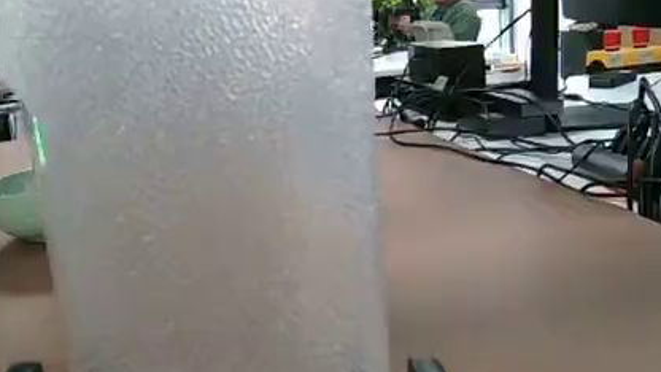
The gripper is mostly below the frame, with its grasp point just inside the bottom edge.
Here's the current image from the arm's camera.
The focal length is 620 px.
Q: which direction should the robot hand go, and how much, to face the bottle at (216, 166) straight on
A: To line the gripper up with the bottle at (216, 166), it should move 0.1 cm left and 5.5 cm up.
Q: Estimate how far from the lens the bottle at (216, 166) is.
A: The estimated depth of the bottle at (216, 166) from the camera is 12.1 cm.
